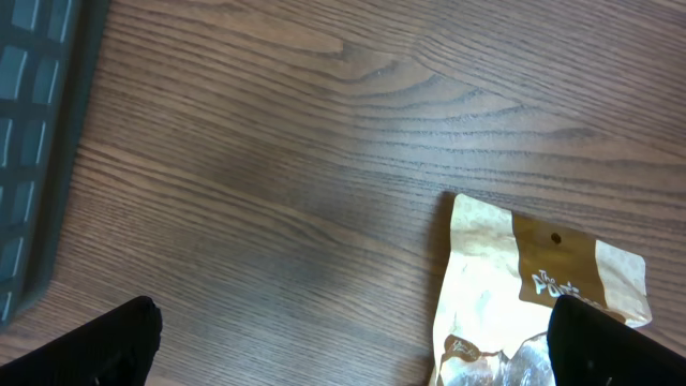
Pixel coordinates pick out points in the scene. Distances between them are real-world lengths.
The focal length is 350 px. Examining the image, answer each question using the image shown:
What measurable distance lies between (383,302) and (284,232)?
3.59 inches

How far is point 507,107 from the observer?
0.245 metres

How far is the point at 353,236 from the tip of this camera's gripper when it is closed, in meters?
0.162

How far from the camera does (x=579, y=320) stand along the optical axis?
79 mm

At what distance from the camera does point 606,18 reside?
23.7cm

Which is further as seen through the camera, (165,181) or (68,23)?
(165,181)

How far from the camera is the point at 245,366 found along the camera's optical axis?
0.270 metres

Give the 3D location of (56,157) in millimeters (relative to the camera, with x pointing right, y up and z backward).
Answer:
(-195, 25, -232)

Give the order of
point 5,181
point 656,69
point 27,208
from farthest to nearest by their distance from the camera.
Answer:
point 656,69 > point 27,208 > point 5,181

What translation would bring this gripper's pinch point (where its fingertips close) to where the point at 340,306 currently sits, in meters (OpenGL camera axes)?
(-0.002, -0.051, -0.168)

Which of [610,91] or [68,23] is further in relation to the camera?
[610,91]

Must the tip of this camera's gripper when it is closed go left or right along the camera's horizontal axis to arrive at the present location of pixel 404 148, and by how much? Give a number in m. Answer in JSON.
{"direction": "right", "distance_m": 0.044}

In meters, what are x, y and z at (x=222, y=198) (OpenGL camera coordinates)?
(-0.090, -0.003, -0.255)

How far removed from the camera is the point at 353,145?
249 millimetres

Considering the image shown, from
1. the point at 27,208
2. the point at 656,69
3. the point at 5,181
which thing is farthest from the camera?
the point at 656,69

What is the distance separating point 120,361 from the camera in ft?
0.251

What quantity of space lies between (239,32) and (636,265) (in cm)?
33.3

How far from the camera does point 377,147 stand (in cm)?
24.9

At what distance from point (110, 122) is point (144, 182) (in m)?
0.049

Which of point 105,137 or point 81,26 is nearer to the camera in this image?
point 81,26

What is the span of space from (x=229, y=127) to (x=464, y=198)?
0.579 feet

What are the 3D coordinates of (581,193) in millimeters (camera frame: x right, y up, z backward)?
(173, 1, -251)

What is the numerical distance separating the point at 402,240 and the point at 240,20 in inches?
7.61

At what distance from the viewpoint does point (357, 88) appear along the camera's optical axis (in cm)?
24.5

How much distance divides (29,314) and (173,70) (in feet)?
0.725

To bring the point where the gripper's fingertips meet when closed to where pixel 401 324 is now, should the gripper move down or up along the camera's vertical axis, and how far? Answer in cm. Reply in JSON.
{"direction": "down", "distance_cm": 6.5}

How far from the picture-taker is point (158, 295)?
0.867ft
